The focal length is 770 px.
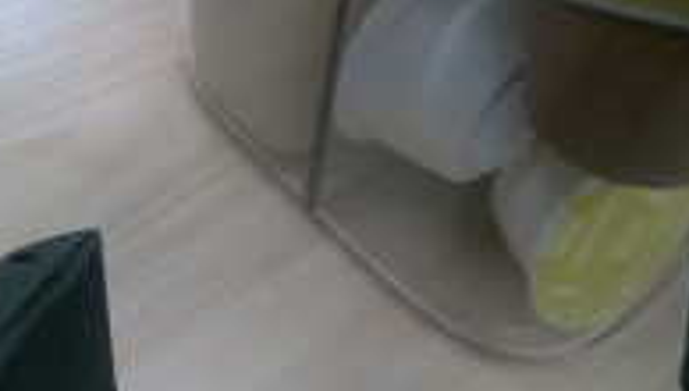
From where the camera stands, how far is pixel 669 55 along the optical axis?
114 mm

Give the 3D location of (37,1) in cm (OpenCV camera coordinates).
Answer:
(-9.4, -5.9, 23.6)

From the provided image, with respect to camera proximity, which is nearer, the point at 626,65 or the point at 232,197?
the point at 626,65

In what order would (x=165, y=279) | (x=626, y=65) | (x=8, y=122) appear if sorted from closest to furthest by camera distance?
(x=626, y=65) < (x=165, y=279) < (x=8, y=122)

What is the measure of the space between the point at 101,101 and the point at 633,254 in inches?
5.65

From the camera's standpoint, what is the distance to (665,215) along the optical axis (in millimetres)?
160

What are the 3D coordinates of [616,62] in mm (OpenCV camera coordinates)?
(41, -20, 119)

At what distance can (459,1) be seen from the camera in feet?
0.499

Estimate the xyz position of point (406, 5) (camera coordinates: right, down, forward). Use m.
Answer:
(0.012, -0.037, 0.152)

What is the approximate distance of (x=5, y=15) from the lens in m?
0.229

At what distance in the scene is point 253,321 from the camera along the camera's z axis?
179 mm

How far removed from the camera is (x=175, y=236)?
0.190 metres

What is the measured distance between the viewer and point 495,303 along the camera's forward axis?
18.8 centimetres

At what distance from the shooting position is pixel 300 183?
194mm

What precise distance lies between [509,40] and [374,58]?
0.027 meters

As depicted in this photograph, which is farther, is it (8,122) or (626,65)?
(8,122)

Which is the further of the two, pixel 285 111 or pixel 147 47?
pixel 147 47

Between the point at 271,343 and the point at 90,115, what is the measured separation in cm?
8.4

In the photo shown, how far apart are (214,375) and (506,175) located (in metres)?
0.079

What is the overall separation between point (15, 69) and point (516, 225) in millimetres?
144

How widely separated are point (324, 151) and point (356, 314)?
0.040 m

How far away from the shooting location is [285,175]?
197 millimetres

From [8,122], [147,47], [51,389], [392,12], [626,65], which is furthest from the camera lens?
[147,47]
